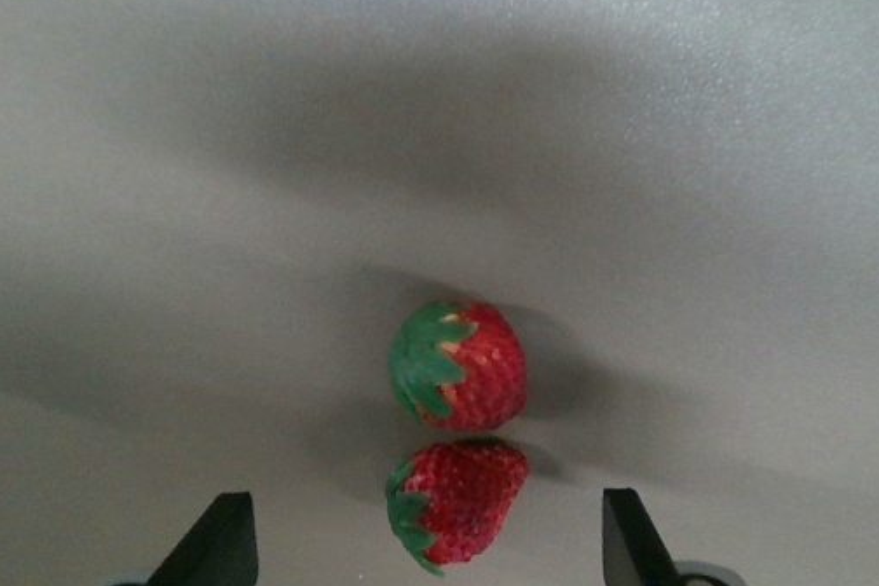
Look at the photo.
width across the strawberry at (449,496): 0.038 metres
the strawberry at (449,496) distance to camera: 0.171 metres
